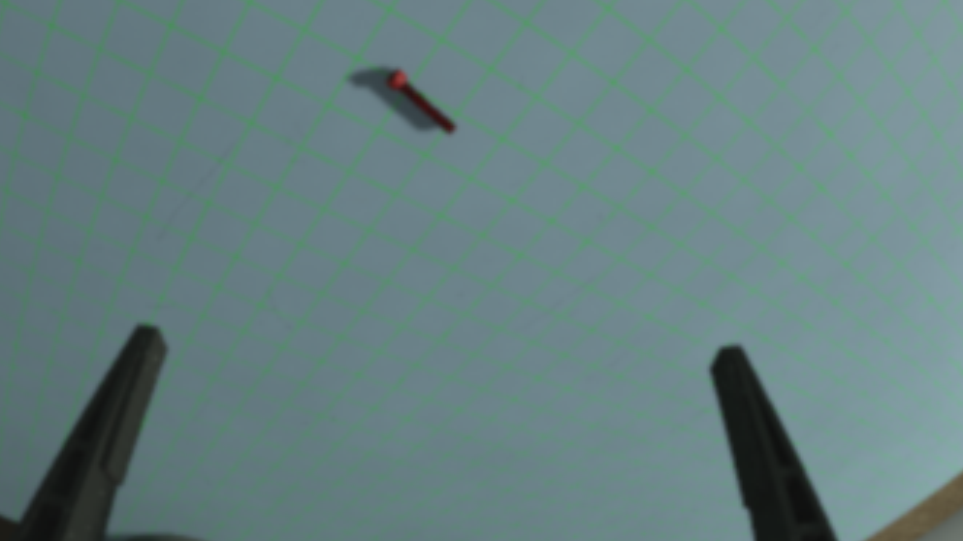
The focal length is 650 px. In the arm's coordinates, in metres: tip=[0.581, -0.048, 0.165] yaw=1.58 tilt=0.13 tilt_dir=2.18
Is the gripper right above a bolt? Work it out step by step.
Bolt: at (420, 100)
Where the gripper would land: (411, 96)
Error right in the picture ≈ 0.002 m
Error up in the picture ≈ -0.002 m
Picture right, in the arm's axes = (cos(yaw), sin(yaw)) = (cos(1.58), sin(1.58)) = (-0.009, 1.000)
Picture up, in the arm's axes = (-sin(yaw), cos(yaw)) = (-1.000, -0.009)
Move = error right × picture right + error up × picture up = 0.002 × (-0.009, 1.000) + (-0.002) × (-1.000, -0.009) = (0.002, 0.002) m
Goal = tip + move = (0.581, -0.048) + (0.002, 0.002) = (0.583, -0.046) m
Distance to move = √(0.002² + 0.002²) = 0.003 m
Lined up (within 0.02 m)? 0.003 < 0.02, so yes
